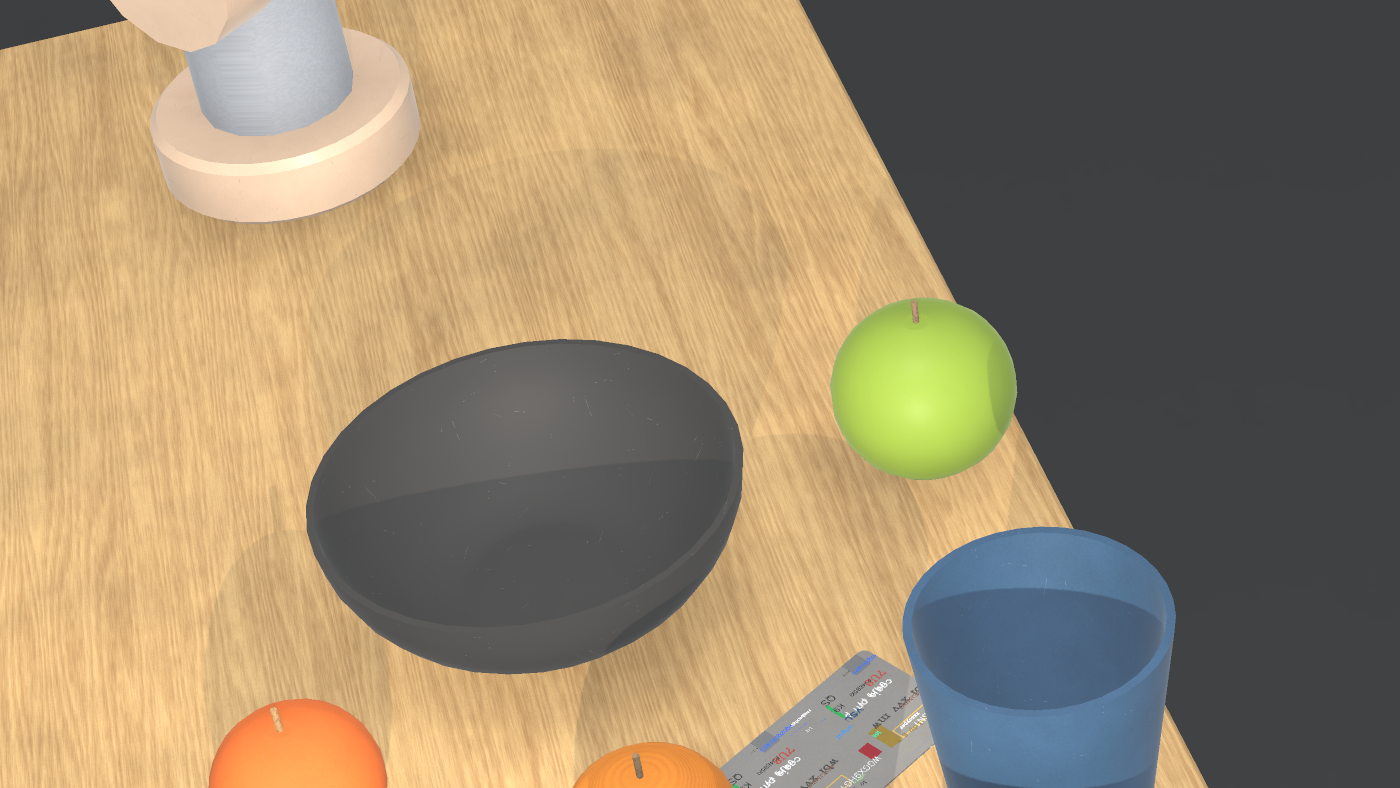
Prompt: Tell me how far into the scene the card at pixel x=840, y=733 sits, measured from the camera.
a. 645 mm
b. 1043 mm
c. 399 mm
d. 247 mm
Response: b

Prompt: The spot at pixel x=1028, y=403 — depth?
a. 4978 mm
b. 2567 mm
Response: b

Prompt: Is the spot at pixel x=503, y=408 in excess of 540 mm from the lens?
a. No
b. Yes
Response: b

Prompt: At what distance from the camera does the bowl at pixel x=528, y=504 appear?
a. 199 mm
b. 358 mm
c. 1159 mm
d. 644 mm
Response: c

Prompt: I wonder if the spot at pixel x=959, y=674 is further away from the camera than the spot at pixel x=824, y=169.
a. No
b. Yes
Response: a

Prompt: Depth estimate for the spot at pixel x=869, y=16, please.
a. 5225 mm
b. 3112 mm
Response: b

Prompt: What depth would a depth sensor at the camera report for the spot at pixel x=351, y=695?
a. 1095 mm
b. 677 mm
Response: a

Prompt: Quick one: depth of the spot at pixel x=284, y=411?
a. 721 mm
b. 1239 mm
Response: b

